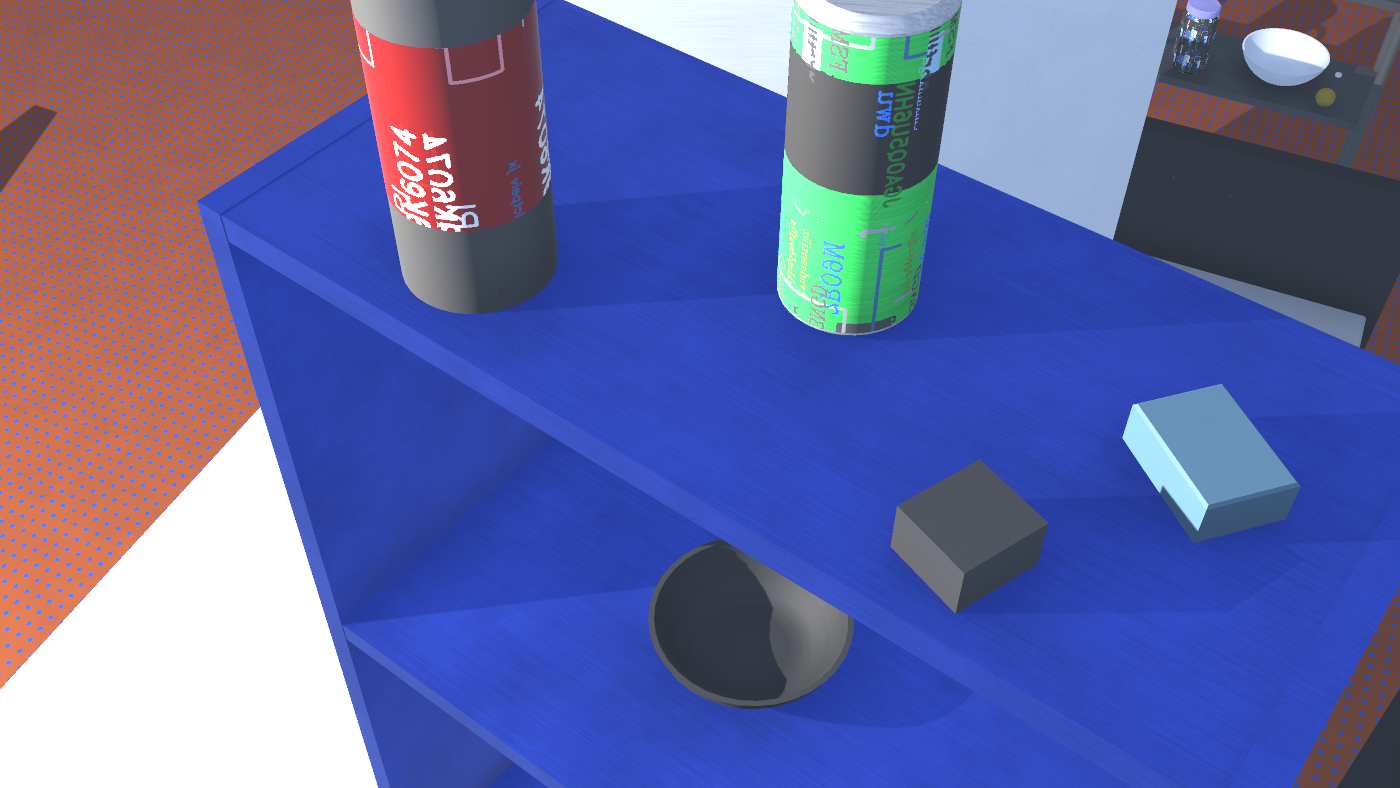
Q: Depth check: which is nearer the camera, the block seen at x=1209, y=463 or the bowl seen at x=744, y=630?
A: the block
Q: Please report the distance between the lens and point x=933, y=749. Round it.
A: about 29 inches
Q: I need to know: is point x=938, y=382 over 12 inches from the camera? Return a boolean.
A: true
Q: Estimate the camera's range to point x=1035, y=440. Round it.
A: about 20 inches
